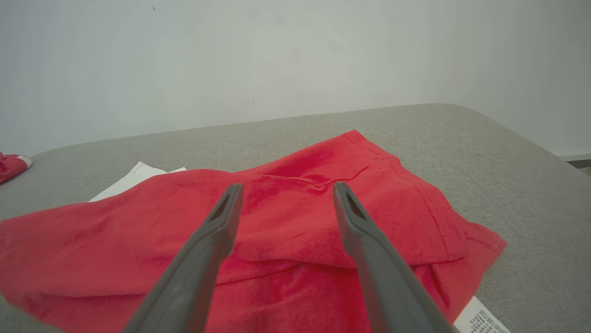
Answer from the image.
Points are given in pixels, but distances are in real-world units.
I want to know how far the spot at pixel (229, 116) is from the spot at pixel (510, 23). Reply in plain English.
Measured in 3D, the distance from the spot at pixel (229, 116) to the spot at pixel (510, 23) is 74.6 cm.

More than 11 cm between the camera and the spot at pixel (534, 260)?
yes

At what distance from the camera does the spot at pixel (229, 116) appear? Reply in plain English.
The camera sees the spot at pixel (229, 116) at a depth of 65.3 cm.

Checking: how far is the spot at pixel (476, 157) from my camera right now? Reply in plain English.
The z-distance from the camera to the spot at pixel (476, 157) is 28.3 cm.

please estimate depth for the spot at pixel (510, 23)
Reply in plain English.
The spot at pixel (510, 23) lies at roughly 50.1 cm from the camera.

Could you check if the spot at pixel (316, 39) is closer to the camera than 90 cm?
yes

